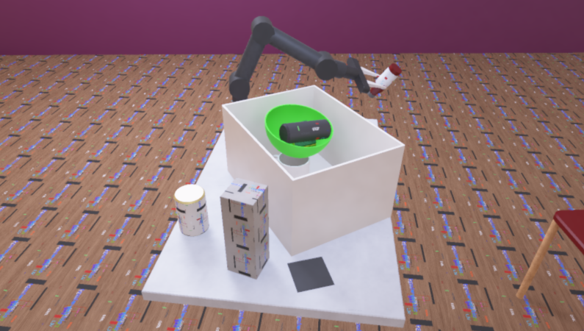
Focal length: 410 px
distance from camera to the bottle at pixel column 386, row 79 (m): 1.4
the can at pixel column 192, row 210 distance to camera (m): 1.0
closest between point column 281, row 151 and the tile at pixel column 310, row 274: tile at pixel column 310, row 274
